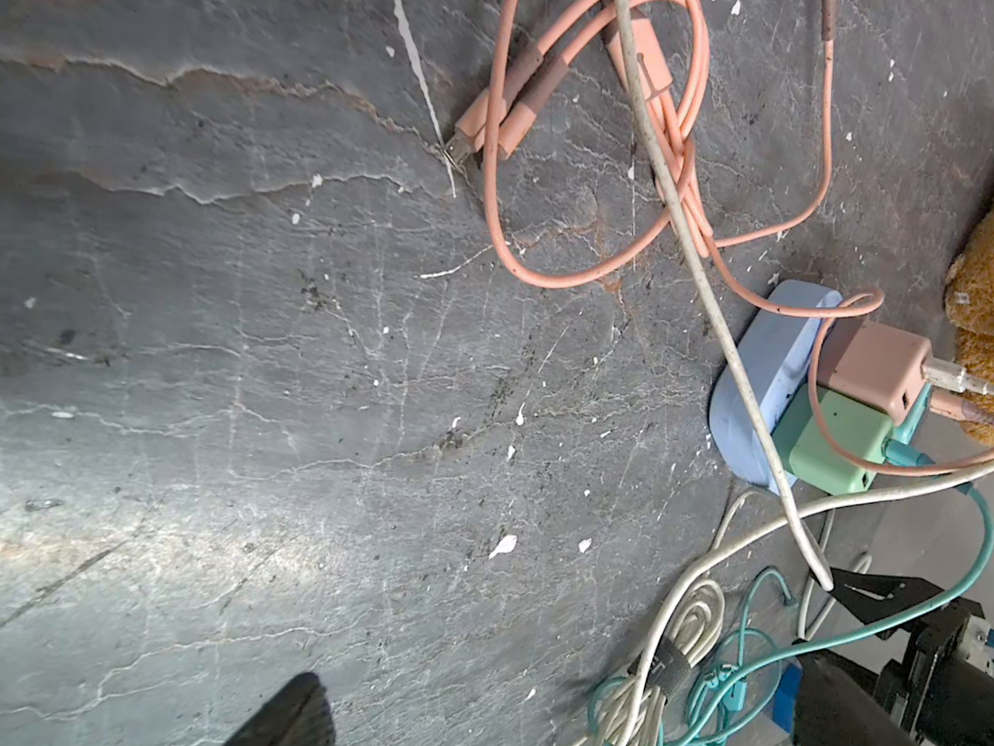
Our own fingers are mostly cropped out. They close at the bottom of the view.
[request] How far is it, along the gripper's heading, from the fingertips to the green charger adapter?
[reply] 17.7 centimetres
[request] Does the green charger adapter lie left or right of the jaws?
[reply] right
